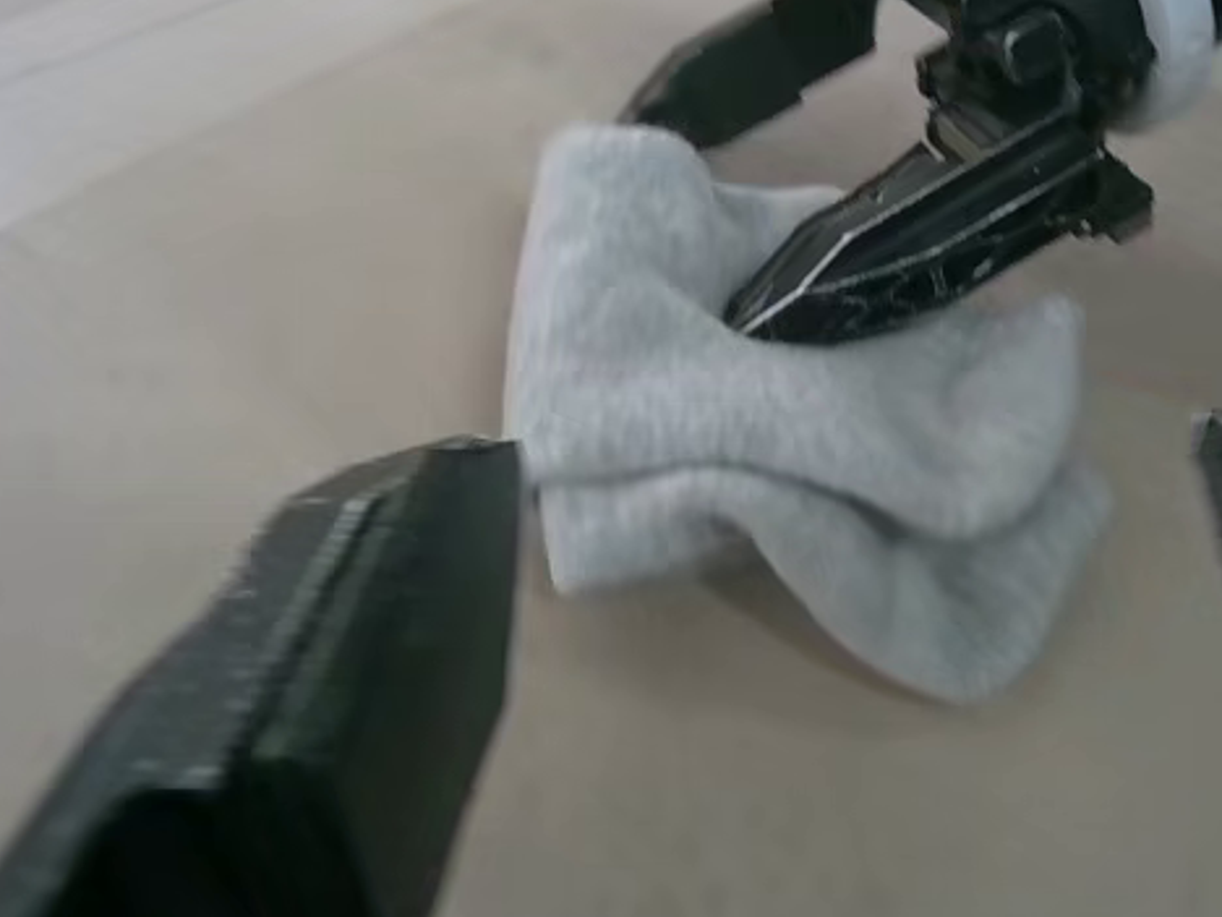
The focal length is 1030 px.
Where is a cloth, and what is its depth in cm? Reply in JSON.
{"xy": [899, 471], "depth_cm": 16.6}
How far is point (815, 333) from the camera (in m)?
0.183
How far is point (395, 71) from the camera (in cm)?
26.2
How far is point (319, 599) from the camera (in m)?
0.065
